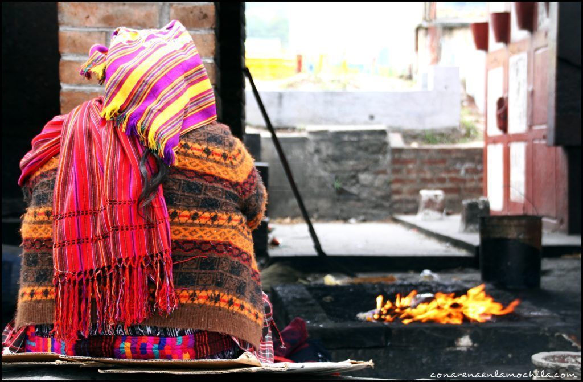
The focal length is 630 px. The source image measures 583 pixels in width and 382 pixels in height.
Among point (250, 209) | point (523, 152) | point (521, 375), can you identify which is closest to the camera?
point (250, 209)

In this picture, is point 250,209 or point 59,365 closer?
point 59,365

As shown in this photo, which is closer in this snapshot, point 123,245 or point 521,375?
point 123,245

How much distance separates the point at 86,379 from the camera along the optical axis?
150 centimetres

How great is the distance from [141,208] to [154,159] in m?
0.14

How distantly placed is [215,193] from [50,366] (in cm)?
60

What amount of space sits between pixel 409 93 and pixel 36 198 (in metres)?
11.4

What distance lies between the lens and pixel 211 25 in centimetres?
248

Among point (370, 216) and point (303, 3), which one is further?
point (303, 3)

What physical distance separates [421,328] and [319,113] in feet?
30.4

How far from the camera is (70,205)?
1.62 metres

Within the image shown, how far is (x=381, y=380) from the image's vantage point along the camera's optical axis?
1.58 meters

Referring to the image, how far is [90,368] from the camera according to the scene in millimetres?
1569

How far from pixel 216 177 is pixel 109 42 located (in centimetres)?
103

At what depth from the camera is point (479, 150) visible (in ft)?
36.0

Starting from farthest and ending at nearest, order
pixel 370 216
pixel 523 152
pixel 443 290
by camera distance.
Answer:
pixel 370 216 → pixel 523 152 → pixel 443 290

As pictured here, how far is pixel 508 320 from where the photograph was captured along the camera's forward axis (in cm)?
352

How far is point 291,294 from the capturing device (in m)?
4.10

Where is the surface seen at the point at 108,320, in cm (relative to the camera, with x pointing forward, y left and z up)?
(164, 47, -33)

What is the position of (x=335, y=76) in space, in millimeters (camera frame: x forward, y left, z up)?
(16500, -1150, 2984)

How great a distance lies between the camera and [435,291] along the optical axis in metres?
4.02

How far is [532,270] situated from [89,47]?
12.4 ft

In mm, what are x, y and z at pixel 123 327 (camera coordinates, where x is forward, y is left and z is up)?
(1676, 444, -362)
